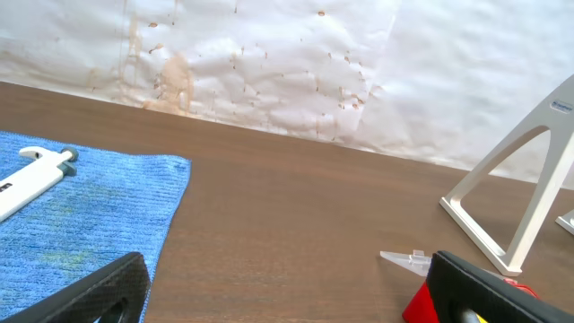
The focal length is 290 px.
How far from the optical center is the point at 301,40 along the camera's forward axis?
0.554m

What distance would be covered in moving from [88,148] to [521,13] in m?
0.816

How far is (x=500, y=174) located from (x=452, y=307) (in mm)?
857

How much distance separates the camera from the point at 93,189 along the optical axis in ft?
1.132

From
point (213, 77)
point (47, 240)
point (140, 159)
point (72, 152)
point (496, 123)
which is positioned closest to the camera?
point (47, 240)

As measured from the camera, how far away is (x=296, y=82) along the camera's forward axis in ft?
1.928

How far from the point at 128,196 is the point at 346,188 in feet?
1.096

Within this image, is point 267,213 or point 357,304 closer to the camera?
point 357,304

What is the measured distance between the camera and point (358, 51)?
22.59 inches

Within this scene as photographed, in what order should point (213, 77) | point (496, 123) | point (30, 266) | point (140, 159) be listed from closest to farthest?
point (30, 266) < point (140, 159) < point (213, 77) < point (496, 123)

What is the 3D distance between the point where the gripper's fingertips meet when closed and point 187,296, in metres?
0.206

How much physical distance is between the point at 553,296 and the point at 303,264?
14.00 inches

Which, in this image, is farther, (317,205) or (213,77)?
(213,77)

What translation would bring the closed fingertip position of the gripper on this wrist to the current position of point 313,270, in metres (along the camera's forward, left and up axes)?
(0.230, -0.036, -0.085)

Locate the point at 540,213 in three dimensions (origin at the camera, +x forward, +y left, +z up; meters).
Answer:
(0.380, -0.341, -0.067)

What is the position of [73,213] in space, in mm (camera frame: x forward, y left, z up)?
(307, 221, -54)

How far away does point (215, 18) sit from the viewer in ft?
1.715

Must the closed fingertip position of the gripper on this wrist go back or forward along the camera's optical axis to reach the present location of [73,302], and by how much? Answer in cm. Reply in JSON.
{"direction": "back", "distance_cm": 2.7}

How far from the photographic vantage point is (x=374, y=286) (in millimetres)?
329

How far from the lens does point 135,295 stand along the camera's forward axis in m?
0.094

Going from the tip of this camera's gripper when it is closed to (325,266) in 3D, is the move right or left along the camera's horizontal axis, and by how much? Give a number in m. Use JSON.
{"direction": "right", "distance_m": 0.051}

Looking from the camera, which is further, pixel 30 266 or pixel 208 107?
pixel 208 107

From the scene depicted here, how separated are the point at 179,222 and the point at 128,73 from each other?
1.180 ft

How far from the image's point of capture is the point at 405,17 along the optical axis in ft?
1.821

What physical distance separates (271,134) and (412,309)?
0.417 m

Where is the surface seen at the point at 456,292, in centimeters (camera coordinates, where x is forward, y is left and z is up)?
(7.6, -4.6, -3.4)

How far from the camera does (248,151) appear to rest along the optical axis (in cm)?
52.8
